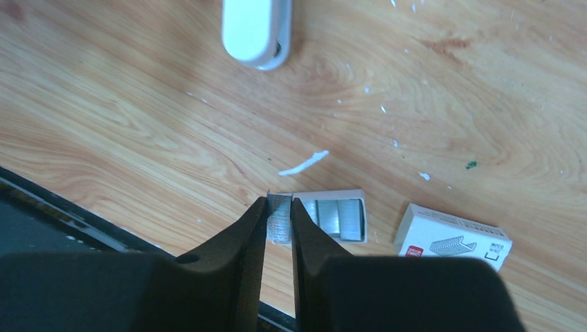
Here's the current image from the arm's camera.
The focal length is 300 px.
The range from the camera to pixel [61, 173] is 0.22 m.
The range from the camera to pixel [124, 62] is 0.18 m.
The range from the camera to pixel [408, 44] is 0.16 m.
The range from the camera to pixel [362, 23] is 0.16 m.
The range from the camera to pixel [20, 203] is 0.24 m.
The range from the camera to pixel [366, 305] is 0.03 m.
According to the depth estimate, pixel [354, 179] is 0.18 m from the camera.
